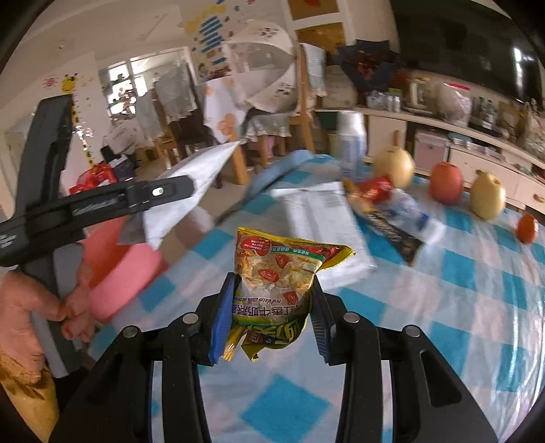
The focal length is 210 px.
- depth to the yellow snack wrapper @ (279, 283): 11.0 cm.
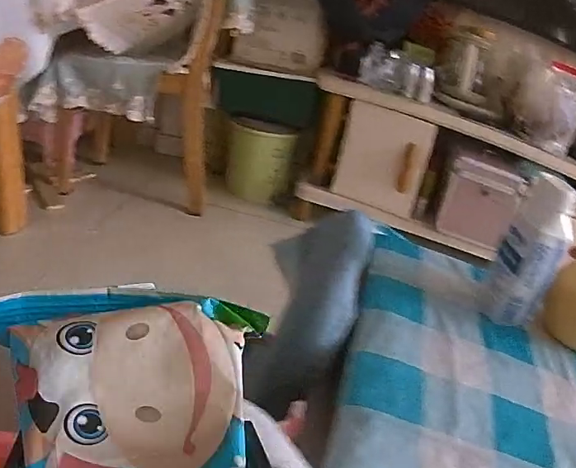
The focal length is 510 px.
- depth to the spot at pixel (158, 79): 122.2 cm.
